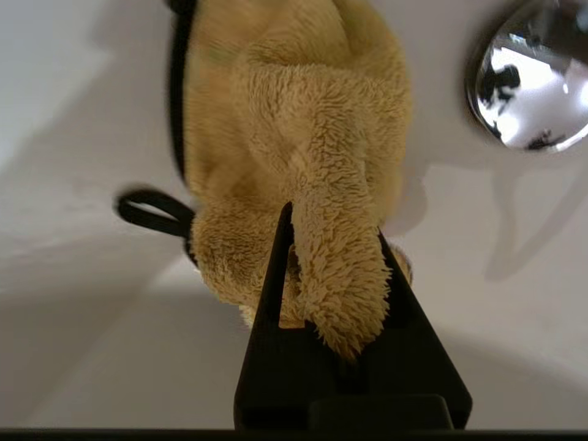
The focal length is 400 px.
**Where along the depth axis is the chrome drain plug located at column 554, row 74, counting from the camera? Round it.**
around 19 centimetres

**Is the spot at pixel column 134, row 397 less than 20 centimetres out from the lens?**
no

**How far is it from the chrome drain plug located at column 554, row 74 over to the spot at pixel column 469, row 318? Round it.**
around 15 centimetres

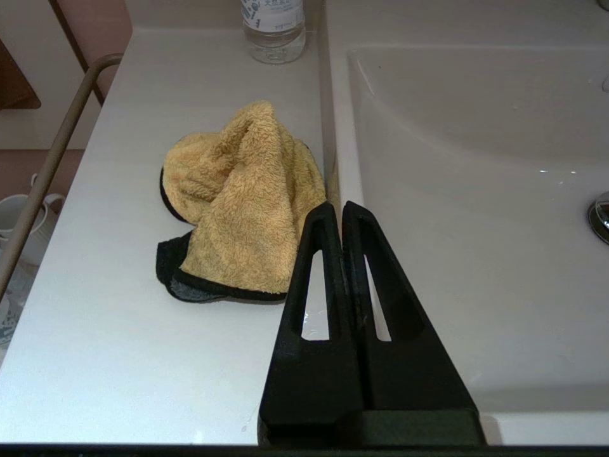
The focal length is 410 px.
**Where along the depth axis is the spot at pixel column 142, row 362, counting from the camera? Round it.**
around 27 centimetres

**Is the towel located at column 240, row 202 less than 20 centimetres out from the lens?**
no

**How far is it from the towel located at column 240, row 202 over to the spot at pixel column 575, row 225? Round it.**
around 34 centimetres

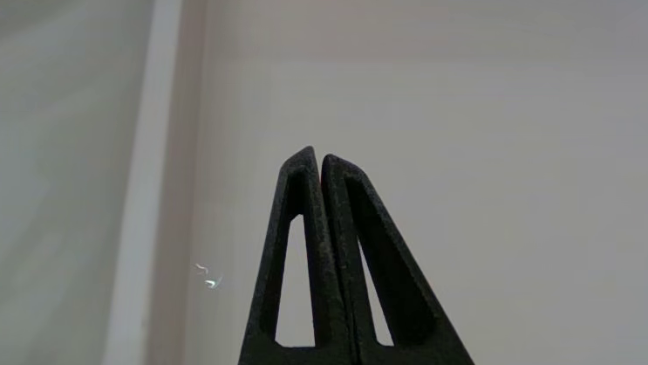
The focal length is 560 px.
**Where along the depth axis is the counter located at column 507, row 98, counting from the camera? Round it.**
around 35 centimetres

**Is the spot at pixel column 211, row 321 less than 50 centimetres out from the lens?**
yes

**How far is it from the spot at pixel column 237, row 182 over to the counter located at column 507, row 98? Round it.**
around 17 centimetres

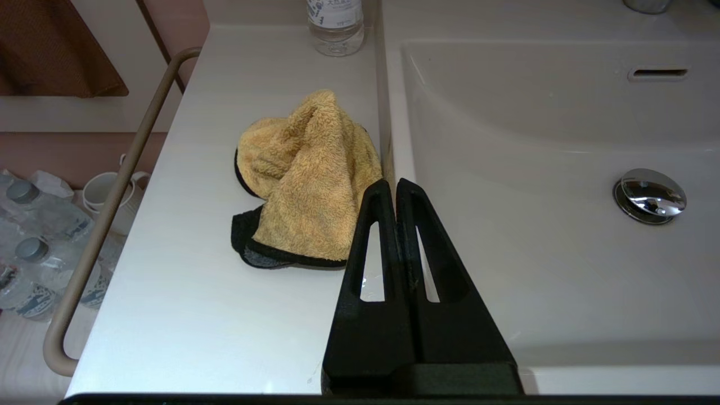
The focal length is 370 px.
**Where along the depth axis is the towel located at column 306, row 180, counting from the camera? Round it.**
around 27 centimetres

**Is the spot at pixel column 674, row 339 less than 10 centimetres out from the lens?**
no

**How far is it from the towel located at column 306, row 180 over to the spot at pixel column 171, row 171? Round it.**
around 17 centimetres

